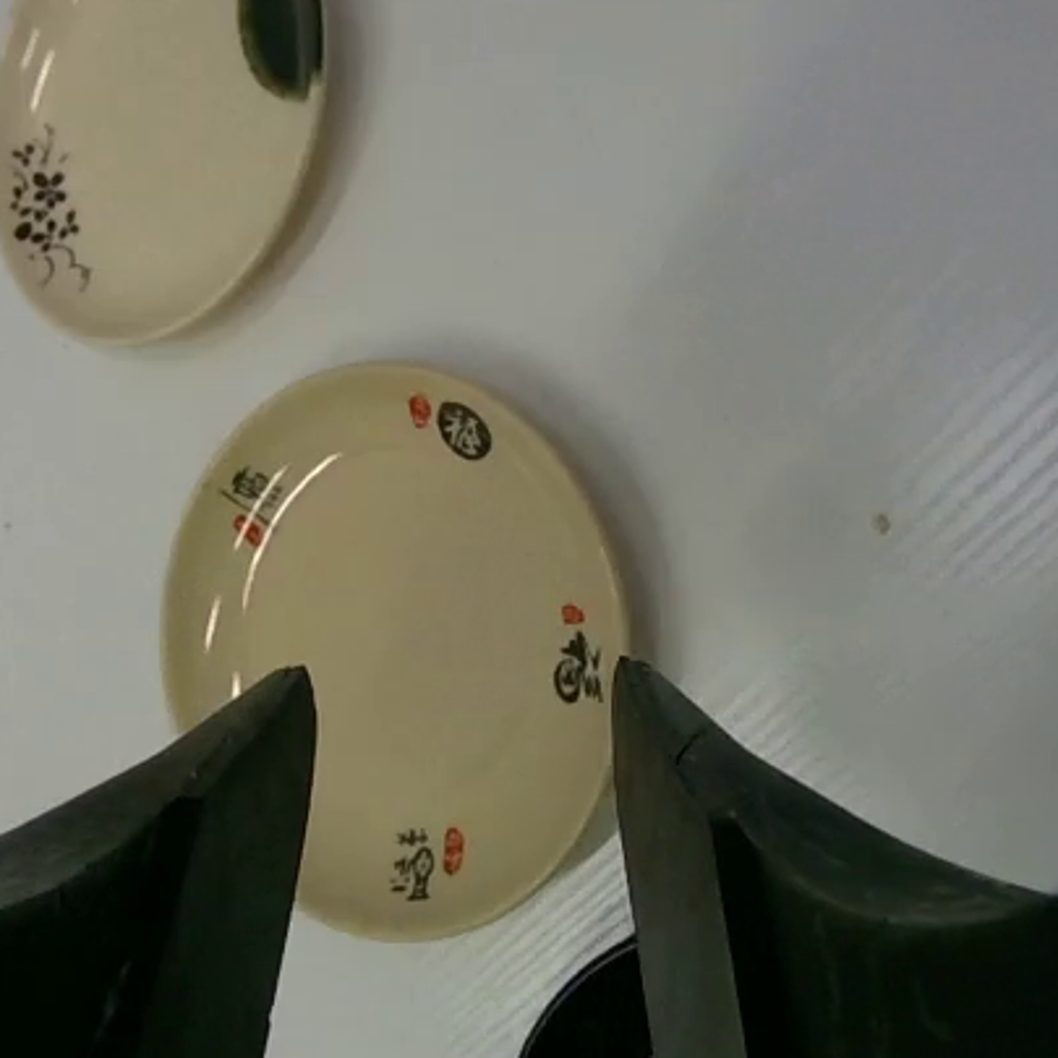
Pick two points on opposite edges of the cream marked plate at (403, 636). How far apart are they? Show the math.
Physical size ≈ 14.9 cm
Edge pixels: (248, 417), (560, 869)
Size in the image = sqrt((560 - 248)^2 + (869 - 417)^2) = 549 px
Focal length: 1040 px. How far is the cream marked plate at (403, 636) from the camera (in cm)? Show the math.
Distance from the camera = focal length * physical size / size in the image = 1040 * 14.9 / 549 = 28.2 cm
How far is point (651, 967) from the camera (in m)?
0.11
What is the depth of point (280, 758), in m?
0.12
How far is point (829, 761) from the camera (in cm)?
22.5
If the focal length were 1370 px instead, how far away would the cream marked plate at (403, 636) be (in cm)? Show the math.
Distance from the camera = focal length * physical size / size in the image = 1370 * 14.9 / 549 = 37.2 cm
